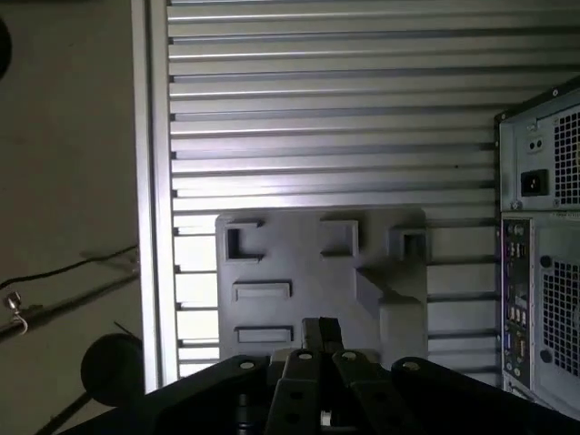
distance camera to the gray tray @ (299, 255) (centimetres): 36.8
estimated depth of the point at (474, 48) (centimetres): 37.1
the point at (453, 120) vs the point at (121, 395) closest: point at (453, 120)
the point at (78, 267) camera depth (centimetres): 117.9
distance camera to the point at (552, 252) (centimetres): 29.5
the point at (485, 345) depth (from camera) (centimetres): 37.7
